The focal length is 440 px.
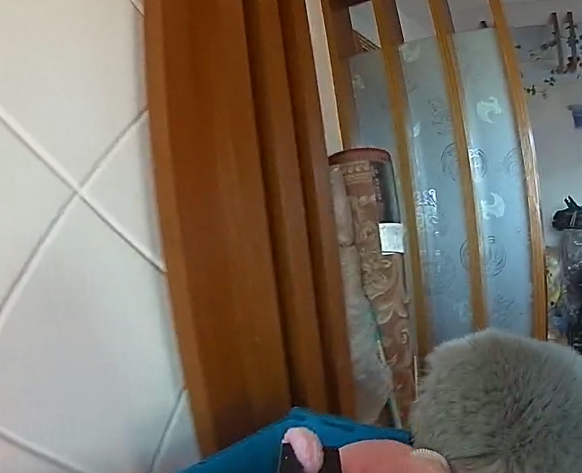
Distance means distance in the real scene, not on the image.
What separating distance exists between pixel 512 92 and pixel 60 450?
1545mm

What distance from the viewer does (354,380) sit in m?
1.139

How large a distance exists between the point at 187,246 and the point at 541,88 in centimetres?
364.2

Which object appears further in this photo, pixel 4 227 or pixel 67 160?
pixel 67 160

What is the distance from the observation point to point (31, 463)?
57.1 cm

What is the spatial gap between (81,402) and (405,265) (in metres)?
1.038

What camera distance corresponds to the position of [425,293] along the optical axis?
1.517m

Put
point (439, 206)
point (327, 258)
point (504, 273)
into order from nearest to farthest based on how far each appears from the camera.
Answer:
point (327, 258)
point (504, 273)
point (439, 206)

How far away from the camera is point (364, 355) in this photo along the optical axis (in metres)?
1.186

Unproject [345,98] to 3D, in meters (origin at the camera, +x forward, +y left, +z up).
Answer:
(1.607, -0.195, 0.525)

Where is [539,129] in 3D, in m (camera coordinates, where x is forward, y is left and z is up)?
(3.364, -2.106, 1.047)

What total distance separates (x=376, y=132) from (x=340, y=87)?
8.78 inches

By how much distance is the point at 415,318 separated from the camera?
4.862ft

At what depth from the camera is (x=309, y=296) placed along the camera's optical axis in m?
1.007

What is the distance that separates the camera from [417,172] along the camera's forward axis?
59.84 inches

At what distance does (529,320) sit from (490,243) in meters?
0.290

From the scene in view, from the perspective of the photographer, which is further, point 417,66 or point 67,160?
point 417,66

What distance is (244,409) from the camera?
0.850 m

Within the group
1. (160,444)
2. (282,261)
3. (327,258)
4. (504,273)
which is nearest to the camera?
(160,444)

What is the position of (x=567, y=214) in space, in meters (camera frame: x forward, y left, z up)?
(3.165, -2.257, 0.304)

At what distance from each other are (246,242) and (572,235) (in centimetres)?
331.4

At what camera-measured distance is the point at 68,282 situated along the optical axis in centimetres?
69.8

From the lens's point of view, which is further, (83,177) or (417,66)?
(417,66)
